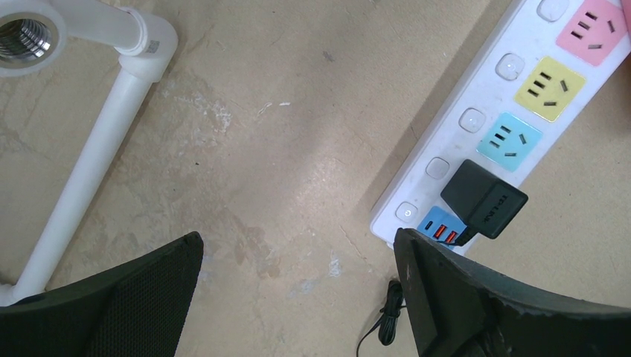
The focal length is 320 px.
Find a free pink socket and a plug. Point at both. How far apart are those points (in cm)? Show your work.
Free pink socket: at (594, 30), depth: about 20.4 cm
Plug: at (485, 201), depth: about 19.3 cm
Offset across the image: about 13.4 cm
Depth offset = 20.4 - 19.3 = 1.1 cm
Total distance = sqrt(offset across the image^2 + depth offset^2) = sqrt(13.4^2 + 1.1^2) = 13.4 cm
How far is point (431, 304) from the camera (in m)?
0.103
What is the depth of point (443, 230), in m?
0.253
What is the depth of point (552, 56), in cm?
21.1
